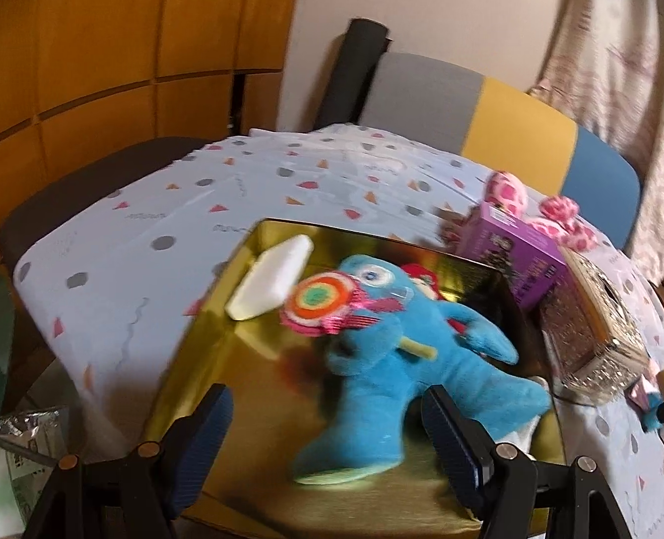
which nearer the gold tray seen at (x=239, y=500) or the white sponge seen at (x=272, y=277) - the gold tray
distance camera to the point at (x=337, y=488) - 16.0 cm
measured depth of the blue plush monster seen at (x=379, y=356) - 17.9 cm
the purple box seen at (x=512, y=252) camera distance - 28.7 cm
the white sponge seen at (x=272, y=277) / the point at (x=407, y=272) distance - 13.0 cm
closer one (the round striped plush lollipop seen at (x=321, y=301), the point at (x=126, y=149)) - the round striped plush lollipop seen at (x=321, y=301)
